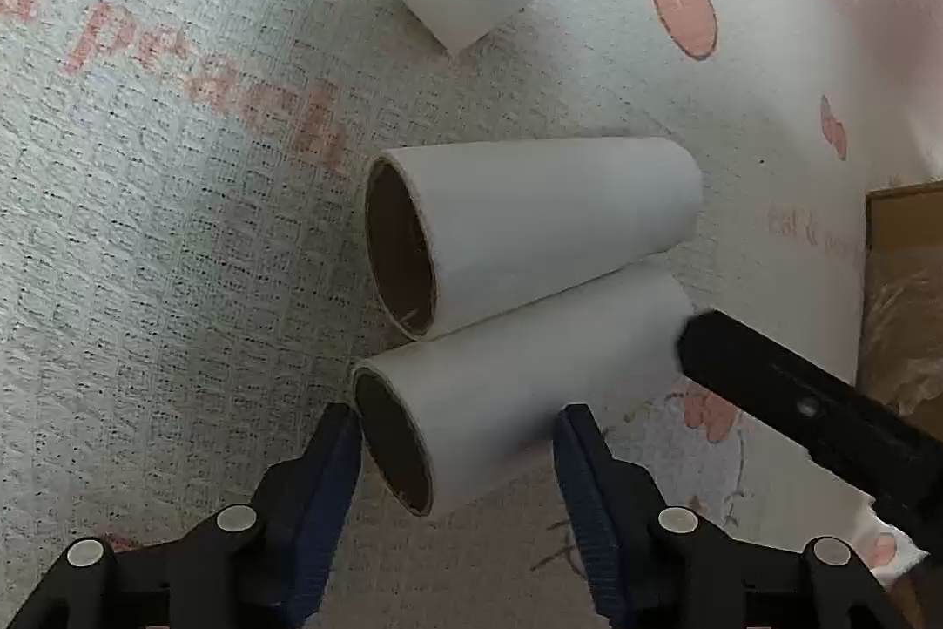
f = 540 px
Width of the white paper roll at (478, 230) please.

39 mm

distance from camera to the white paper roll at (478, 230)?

111 mm

